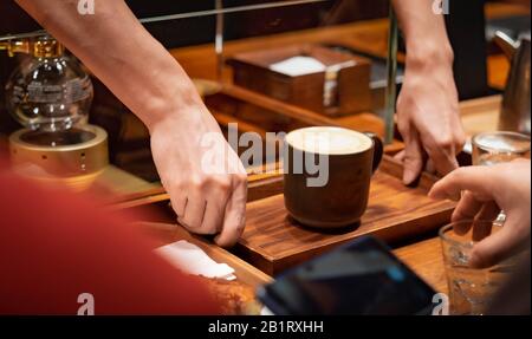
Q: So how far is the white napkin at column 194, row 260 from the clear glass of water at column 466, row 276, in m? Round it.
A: Roughly 0.27 metres in a straight line.
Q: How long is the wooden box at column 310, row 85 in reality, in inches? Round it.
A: That's around 7 inches.
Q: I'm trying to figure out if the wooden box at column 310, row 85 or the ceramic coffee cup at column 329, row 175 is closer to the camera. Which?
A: The ceramic coffee cup is closer.
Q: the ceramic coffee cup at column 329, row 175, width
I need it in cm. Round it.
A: My estimate is 9 centimetres.
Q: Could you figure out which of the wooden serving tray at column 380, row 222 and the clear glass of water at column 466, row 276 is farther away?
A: The wooden serving tray sits farther back.
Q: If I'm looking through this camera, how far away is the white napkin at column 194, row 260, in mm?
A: It's about 1275 millimetres away.
